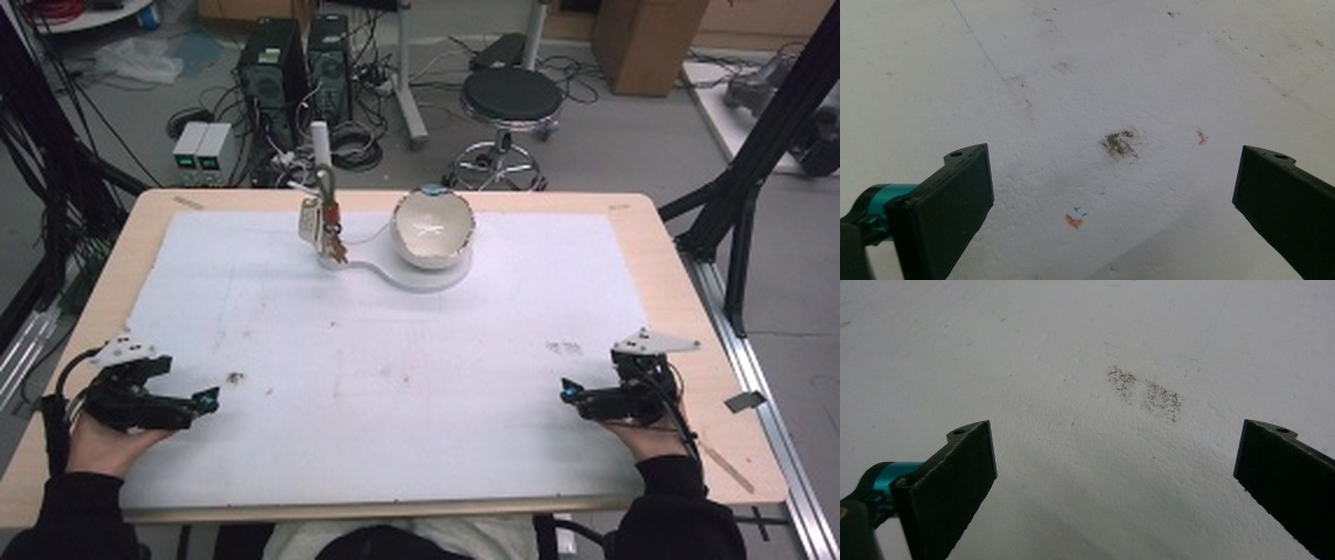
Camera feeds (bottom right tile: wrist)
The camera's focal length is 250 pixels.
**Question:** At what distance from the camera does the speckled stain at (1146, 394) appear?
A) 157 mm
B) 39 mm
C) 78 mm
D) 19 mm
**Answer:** A) 157 mm

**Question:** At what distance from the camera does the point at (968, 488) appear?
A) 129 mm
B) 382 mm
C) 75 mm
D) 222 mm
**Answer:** C) 75 mm

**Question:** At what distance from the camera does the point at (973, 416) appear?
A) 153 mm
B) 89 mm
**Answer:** A) 153 mm

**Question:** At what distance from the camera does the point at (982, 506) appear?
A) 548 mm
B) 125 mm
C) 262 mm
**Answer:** B) 125 mm

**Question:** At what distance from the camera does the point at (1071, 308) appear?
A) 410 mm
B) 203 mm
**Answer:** B) 203 mm

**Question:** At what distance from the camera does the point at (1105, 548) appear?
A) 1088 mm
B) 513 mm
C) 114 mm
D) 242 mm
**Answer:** C) 114 mm

